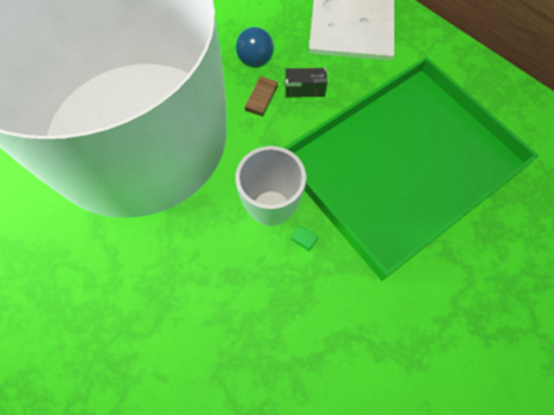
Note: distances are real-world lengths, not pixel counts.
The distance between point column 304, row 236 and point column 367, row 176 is 114 millimeters.
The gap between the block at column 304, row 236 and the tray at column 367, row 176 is 26 millimeters.
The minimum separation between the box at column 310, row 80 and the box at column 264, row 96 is 9 millimeters.
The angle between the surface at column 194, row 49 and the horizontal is 86 degrees.
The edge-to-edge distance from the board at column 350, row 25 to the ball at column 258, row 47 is 53 millimeters.
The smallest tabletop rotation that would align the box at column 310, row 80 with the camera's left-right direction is 2 degrees.
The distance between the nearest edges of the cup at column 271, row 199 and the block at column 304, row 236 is 15 millimeters.
